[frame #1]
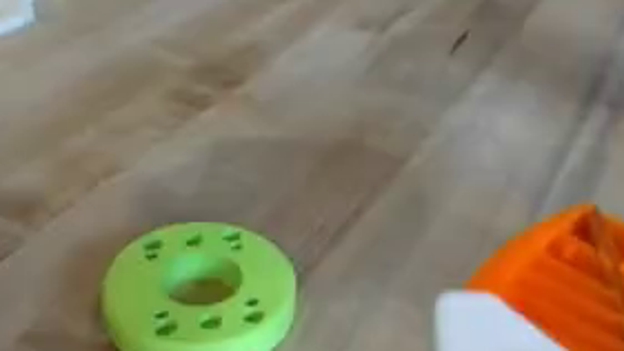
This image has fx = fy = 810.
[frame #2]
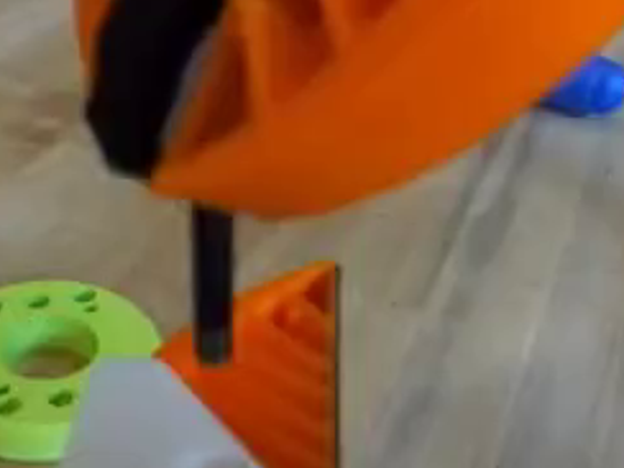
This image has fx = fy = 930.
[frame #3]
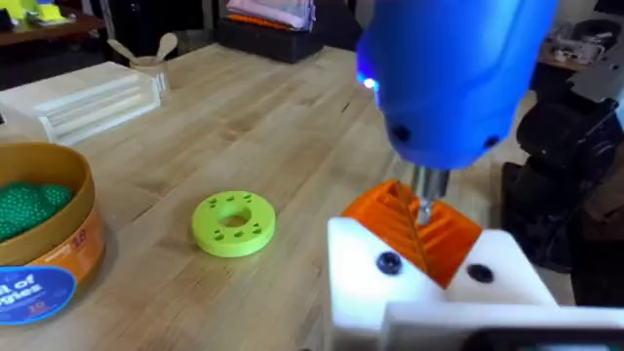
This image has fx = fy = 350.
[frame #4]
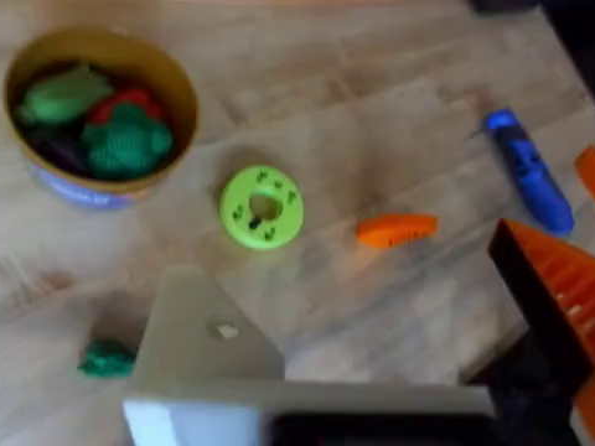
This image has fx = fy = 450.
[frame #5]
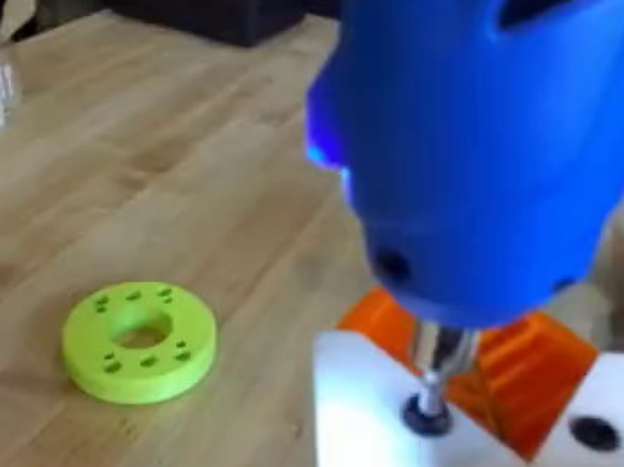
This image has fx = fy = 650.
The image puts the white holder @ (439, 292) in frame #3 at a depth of 10.9 centimetres.
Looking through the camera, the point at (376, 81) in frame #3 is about 10.7 centimetres away.
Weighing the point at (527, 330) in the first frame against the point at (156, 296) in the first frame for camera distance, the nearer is the point at (527, 330) in the first frame.
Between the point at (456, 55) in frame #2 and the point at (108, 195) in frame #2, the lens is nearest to the point at (456, 55) in frame #2.
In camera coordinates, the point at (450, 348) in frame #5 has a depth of 12.5 centimetres.
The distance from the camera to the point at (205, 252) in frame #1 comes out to 41.3 centimetres.
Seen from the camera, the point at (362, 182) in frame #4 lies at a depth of 57.9 centimetres.
